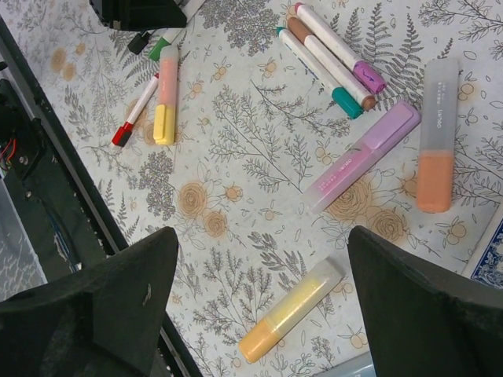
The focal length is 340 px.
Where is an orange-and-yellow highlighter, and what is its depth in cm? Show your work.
Position in the image: (324, 275)
Endpoints: (244, 356), (339, 262)
Span in the image = √((339 - 244)² + (356 - 262)²) = 134 px
Physical span ≈ 12.2 cm
Distance = focal length · physical span / span in the image = 340 · 12.2 / 134 = 31.0 cm
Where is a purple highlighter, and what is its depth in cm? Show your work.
Position in the image: (401, 119)
Endpoints: (310, 207), (413, 107)
Span in the image = √((413 - 310)² + (207 - 107)²) = 144 px
Physical span ≈ 11.6 cm
Distance = focal length · physical span / span in the image = 340 · 11.6 / 144 = 27.4 cm
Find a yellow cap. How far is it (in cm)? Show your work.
Position in the image: (259, 341)
Endpoints: (248, 332), (267, 351)
Span in the image = √((267 - 248)² + (351 - 332)²) = 27 px
Physical span ≈ 2.3 cm
Distance = focal length · physical span / span in the image = 340 · 2.3 / 27 = 29.0 cm
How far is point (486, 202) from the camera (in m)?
0.248
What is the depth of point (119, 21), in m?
0.340
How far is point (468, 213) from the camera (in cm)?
25.2
